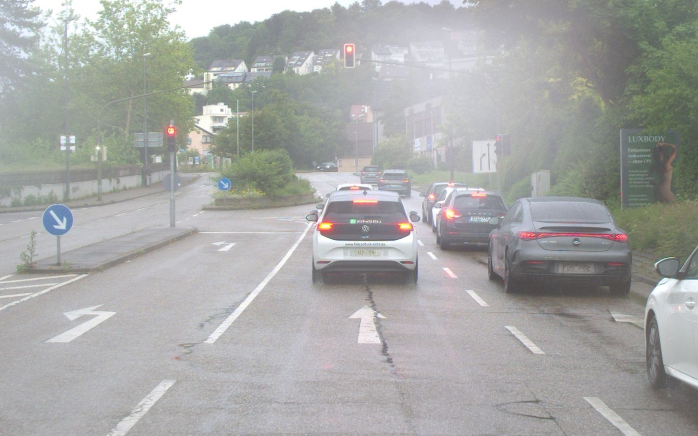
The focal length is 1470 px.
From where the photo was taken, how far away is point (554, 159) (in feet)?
194

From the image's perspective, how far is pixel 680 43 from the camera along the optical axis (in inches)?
1247

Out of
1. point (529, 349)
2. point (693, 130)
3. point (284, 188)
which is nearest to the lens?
point (529, 349)

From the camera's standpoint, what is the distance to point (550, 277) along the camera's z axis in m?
21.9

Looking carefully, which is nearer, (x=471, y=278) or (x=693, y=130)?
(x=471, y=278)

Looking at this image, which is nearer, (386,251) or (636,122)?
(386,251)

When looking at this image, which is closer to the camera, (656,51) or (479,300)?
(479,300)

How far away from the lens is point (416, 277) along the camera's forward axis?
933 inches

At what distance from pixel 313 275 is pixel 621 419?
1663 cm

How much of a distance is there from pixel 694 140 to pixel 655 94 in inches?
193

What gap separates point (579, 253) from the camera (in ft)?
71.6

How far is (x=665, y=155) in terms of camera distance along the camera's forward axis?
1361 inches

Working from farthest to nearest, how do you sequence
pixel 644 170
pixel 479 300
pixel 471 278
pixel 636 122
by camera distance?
pixel 636 122 > pixel 644 170 > pixel 471 278 > pixel 479 300

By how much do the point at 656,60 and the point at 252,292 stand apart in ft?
57.8

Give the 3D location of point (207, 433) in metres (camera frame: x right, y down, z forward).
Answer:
(-0.94, 1.41, 9.70)

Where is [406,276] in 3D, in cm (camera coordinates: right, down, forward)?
(93, 94, 2394)

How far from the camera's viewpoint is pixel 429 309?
19660 mm

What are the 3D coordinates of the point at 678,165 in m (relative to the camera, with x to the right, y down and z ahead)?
(7.73, -1.22, 34.50)

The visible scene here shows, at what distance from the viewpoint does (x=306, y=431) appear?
9.66 meters

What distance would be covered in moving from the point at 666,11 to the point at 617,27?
1.38 meters

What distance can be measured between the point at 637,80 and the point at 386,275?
59.6ft

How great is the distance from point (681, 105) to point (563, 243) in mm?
9871

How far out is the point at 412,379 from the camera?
12461 mm
